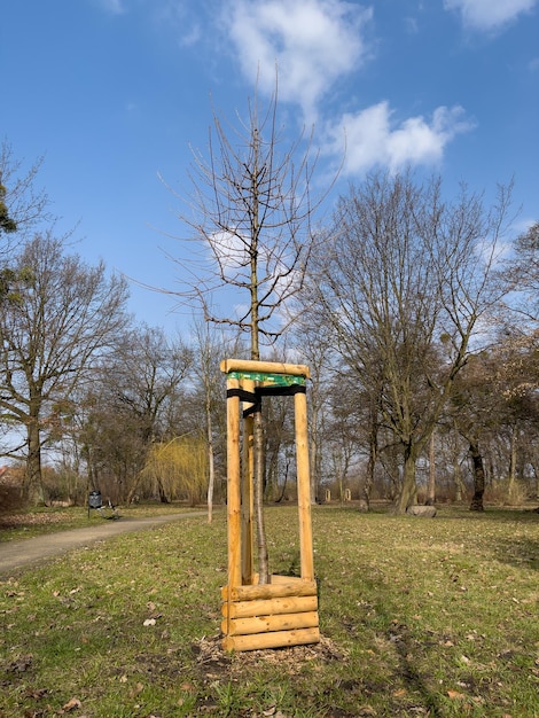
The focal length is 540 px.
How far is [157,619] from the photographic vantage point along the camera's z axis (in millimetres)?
5379

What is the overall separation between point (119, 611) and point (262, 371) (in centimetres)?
315

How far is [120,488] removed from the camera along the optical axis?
3581 centimetres

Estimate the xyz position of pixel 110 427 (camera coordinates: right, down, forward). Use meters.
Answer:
(-9.38, 4.03, 31.80)

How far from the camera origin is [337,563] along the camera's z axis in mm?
8484

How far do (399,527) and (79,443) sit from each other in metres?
19.7

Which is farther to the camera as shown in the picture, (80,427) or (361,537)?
(80,427)

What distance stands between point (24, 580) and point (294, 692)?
209 inches

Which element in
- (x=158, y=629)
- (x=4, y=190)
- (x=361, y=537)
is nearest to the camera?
(x=158, y=629)

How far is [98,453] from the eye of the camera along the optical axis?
112 feet

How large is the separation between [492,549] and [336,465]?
127 ft

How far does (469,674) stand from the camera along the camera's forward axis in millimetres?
4051

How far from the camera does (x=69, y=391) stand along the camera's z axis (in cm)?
2478

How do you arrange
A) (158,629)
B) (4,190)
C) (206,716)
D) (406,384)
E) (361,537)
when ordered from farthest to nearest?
(406,384) > (4,190) > (361,537) > (158,629) > (206,716)

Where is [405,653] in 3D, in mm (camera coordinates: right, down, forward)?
(1128, 2442, 4473)

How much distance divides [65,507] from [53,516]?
28.5ft

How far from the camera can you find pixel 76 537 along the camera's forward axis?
536 inches

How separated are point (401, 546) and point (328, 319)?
11241 mm

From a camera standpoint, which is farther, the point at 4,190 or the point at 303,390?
the point at 4,190

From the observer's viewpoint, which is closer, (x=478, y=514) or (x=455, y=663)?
(x=455, y=663)

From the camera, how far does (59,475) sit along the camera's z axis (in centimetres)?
4212

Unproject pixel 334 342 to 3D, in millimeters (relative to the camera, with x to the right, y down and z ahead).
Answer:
(2588, -664, 21516)

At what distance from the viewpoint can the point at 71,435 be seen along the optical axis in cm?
2427
